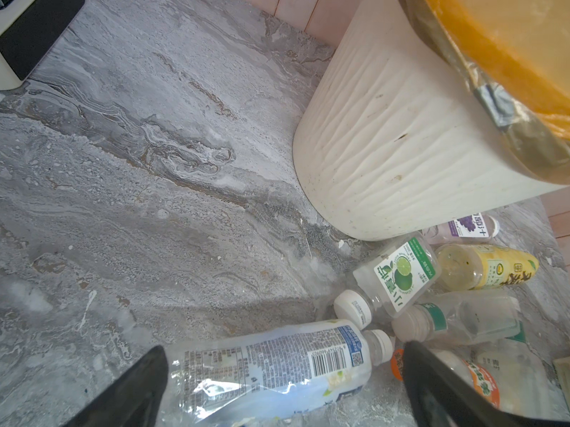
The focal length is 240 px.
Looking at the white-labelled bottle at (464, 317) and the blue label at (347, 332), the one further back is the white-labelled bottle.
